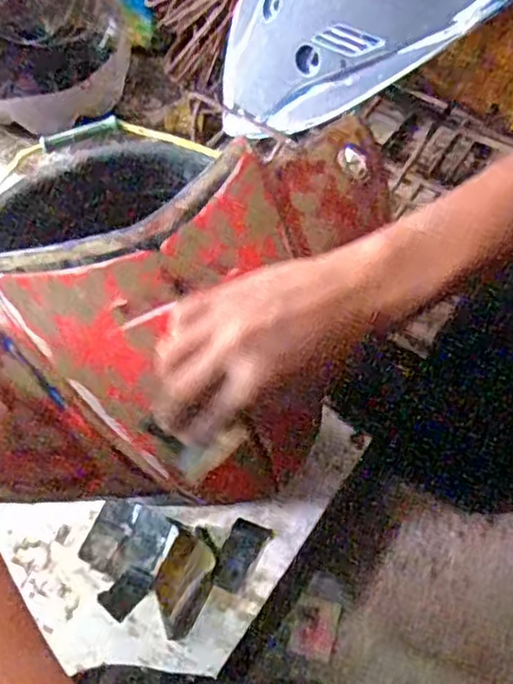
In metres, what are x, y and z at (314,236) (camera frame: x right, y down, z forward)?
(0.039, -0.072, 0.468)

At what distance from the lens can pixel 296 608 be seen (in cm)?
71.3

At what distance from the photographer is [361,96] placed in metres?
0.68

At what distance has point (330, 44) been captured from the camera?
66.8cm

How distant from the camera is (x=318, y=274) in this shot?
375mm

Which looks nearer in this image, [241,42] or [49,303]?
[49,303]

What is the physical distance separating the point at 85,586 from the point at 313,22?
61.3cm

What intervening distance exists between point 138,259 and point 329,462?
1.409 feet

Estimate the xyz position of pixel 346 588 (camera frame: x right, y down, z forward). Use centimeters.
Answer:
(9.8, 26.9, 73.3)

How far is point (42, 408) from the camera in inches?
16.27

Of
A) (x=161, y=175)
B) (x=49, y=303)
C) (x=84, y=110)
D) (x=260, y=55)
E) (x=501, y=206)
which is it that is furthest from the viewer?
(x=84, y=110)

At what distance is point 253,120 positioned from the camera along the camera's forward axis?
2.450ft

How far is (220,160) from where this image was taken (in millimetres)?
454

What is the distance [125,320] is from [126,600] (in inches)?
16.00

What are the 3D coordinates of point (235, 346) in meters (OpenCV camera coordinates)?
(-0.011, 0.002, 0.351)

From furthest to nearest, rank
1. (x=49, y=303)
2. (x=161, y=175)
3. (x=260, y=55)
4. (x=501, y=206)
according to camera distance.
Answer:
(x=260, y=55), (x=161, y=175), (x=49, y=303), (x=501, y=206)

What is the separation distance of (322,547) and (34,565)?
31.2cm

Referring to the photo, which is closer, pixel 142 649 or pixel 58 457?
pixel 58 457

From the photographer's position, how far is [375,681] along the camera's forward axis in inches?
26.89

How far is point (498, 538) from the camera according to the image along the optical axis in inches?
30.13

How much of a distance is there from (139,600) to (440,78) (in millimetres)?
619

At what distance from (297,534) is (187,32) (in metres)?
0.69

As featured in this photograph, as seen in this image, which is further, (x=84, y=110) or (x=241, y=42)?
(x=84, y=110)
